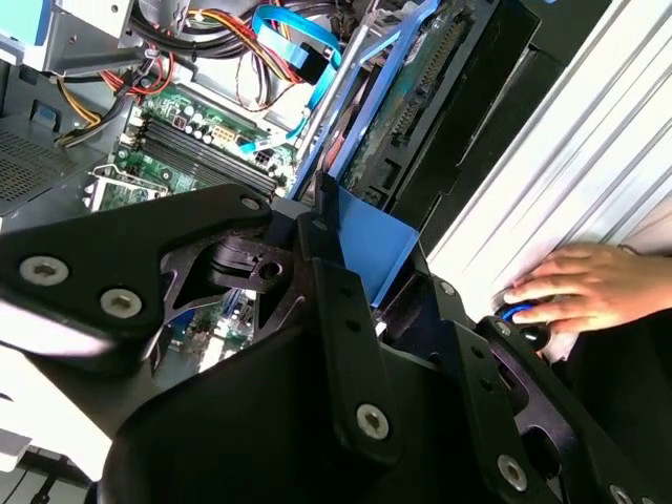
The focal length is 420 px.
<question>Need depth of the point at (350, 20) from the camera. I need it in mm. Leave out the unit.</question>
<answer>320</answer>
<question>Work out which of the point at (271, 181) and the point at (335, 189) is closer to the camera.</question>
<answer>point at (335, 189)</answer>
<question>Please estimate how far the point at (335, 189) lies from the point at (548, 164). I need it in mm. Leave out the unit.</question>
<answer>363</answer>
<question>For this image, determine the depth of the point at (665, 292). I need it in mm. Leave out the unit.</question>
<answer>428</answer>
